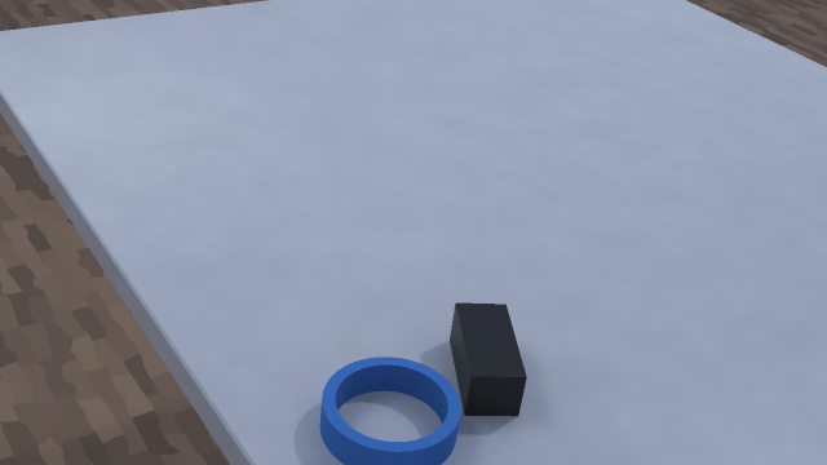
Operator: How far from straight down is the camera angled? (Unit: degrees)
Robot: 58 deg
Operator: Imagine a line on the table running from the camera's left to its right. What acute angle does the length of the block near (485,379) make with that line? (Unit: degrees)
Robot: 85 deg
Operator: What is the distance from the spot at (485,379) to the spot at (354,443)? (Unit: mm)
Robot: 105 mm
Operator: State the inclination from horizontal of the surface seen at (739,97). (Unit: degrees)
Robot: 0 deg
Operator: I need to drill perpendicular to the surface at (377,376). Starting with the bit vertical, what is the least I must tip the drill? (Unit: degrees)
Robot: 90 deg
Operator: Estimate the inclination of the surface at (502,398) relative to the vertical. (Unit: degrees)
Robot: 0 deg
